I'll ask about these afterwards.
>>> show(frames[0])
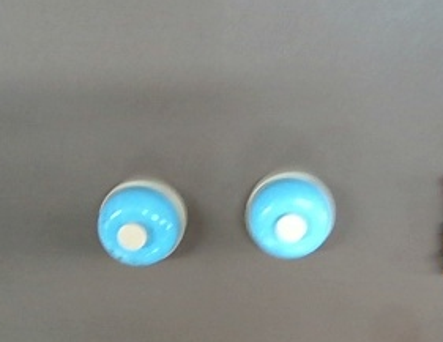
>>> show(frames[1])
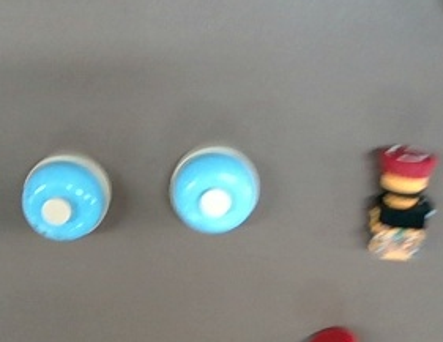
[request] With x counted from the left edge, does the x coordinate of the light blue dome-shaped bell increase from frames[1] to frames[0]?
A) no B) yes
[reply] B)
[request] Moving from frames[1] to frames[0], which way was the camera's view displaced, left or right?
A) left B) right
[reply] A)
